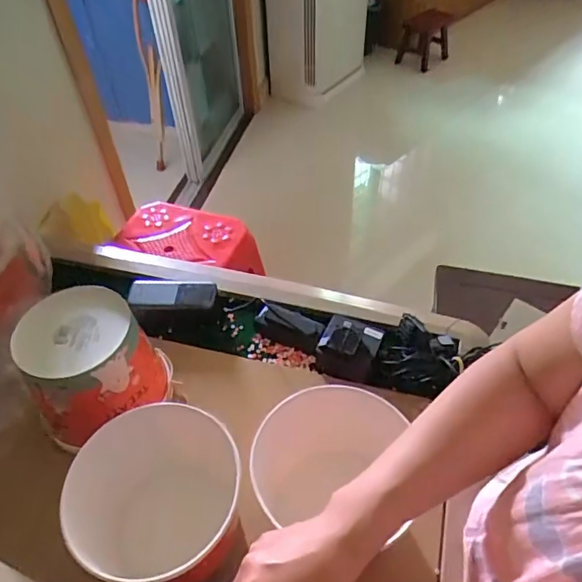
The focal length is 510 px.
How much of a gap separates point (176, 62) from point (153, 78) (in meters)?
0.165

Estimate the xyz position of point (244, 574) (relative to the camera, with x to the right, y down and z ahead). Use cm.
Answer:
(-3.3, 20.1, 36.0)

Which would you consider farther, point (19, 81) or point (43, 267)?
point (19, 81)

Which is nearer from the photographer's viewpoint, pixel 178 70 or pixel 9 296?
pixel 9 296

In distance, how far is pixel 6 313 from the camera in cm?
71.5

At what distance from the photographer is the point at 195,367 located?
2.347 feet

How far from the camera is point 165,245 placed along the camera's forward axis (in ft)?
3.837

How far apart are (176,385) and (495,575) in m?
0.445

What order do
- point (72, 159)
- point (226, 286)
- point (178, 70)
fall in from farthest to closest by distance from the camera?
point (178, 70), point (72, 159), point (226, 286)

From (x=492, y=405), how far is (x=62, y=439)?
0.499 meters

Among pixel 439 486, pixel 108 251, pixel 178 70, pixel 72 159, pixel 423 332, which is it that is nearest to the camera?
pixel 439 486

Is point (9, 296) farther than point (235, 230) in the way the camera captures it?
No

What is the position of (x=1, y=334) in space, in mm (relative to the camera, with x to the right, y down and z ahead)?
(-412, 61, 721)

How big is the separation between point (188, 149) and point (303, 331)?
199.1 cm

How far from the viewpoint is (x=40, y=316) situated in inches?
23.15

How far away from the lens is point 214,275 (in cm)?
83.7

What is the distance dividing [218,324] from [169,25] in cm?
208.3

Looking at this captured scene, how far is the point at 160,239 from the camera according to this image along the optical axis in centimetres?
117.2

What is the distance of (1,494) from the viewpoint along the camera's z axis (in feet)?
2.085

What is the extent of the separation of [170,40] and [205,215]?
5.413 feet

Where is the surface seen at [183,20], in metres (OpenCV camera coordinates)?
(-0.514, -1.293, 2.414)

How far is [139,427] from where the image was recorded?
1.740 feet

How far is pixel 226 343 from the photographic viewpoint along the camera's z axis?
29.88 inches
